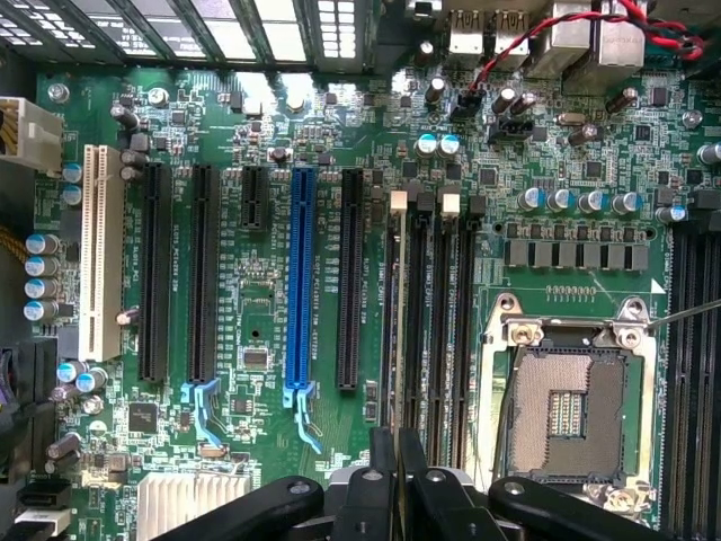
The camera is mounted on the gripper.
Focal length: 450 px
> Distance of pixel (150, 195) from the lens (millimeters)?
178 millimeters
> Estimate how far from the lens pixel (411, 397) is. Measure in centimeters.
18.9 centimeters
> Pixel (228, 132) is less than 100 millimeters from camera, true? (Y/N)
N
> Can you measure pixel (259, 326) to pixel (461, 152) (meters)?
0.114 meters
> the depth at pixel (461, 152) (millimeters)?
190 millimeters
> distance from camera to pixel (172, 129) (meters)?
0.188 meters
